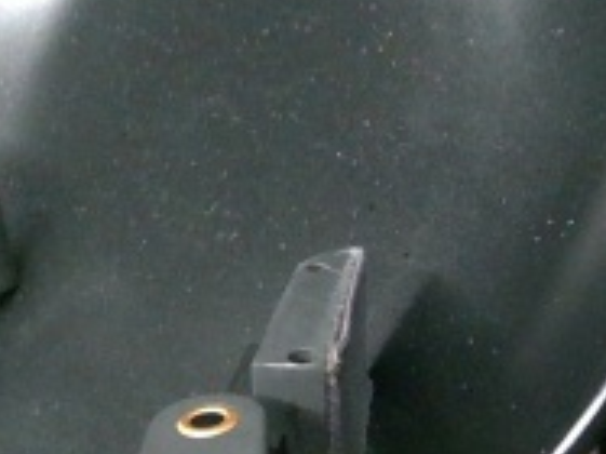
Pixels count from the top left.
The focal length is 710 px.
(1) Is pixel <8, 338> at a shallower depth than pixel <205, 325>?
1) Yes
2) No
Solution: 2
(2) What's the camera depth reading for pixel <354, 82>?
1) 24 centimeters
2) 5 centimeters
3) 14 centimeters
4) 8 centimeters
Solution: 3
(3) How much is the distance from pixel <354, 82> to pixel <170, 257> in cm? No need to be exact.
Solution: 5 centimeters
